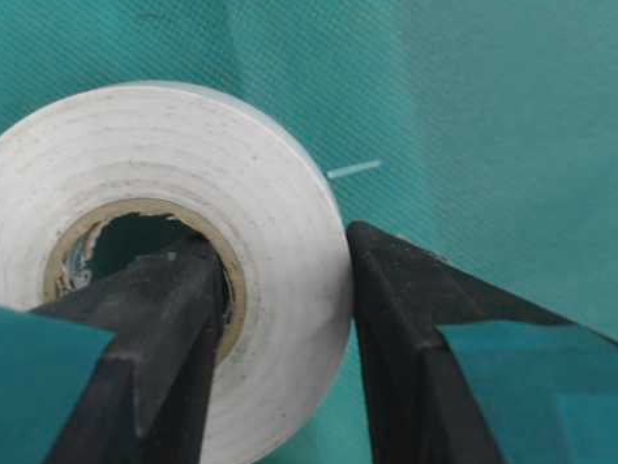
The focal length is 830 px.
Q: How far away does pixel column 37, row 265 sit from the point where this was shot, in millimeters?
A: About 144 mm.
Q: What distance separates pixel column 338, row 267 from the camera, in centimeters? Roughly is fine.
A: Close to 15 cm.
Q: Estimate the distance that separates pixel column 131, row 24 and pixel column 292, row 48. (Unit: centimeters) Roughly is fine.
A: I'd say 4 cm.
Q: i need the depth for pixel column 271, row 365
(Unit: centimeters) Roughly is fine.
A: Around 15 cm.
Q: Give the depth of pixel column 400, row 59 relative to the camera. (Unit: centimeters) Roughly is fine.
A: About 19 cm from the camera.
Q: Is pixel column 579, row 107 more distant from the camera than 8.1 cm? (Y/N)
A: Y
